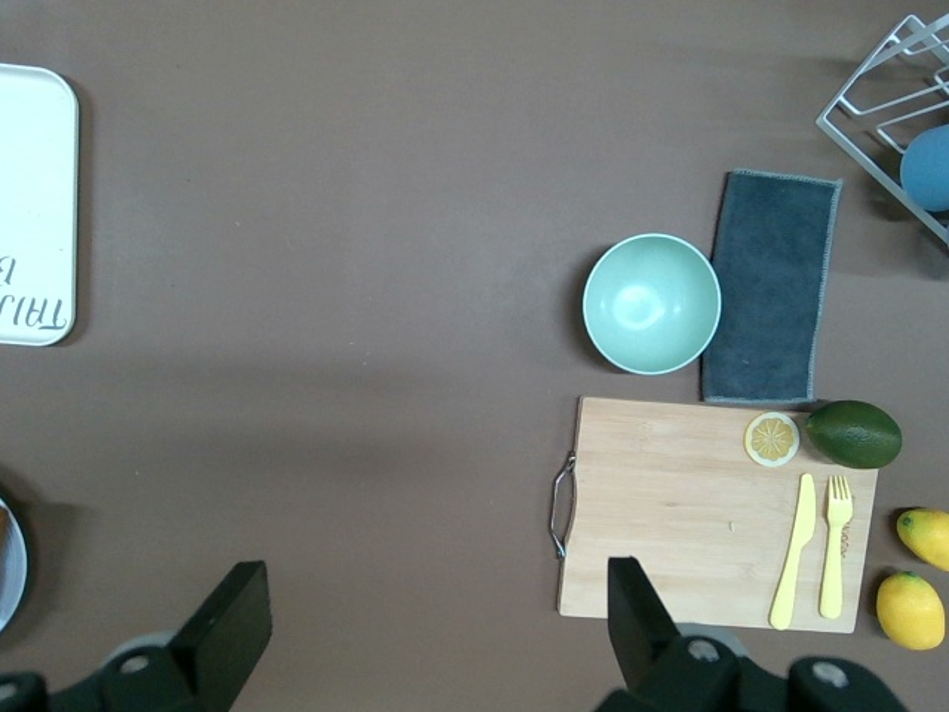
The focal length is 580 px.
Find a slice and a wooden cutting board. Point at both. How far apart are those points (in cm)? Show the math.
Slice: pixel (773, 438), depth ~ 59.9 cm
Wooden cutting board: pixel (673, 496), depth ~ 60.3 cm
Difference in the image plane ~ 12.1 cm
Depth difference = 60.3 - 59.9 = 0.4 cm
Distance = sqrt(difference in the image plane**2 + depth difference**2) = sqrt(12.1**2 + 0.4**2) = 12.1 cm
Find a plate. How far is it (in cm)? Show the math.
Position in the image: (40, 107)
Edge pixels: (39, 68), (39, 344)
Apparent span = 344 - 68 = 276 px
Real span ~ 26.6 cm
Depth = focal length * real span / apparent span = 580 * 26.6 / 276 = 55.9 cm
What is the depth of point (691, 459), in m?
0.600
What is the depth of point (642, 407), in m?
0.594
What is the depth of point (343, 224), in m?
0.575
